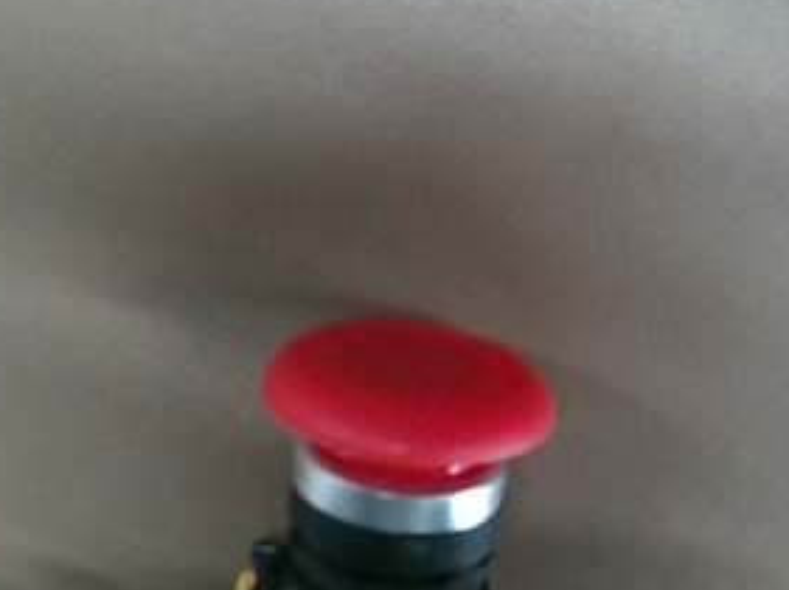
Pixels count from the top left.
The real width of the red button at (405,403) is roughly 37mm.
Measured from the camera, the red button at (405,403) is 138mm away.
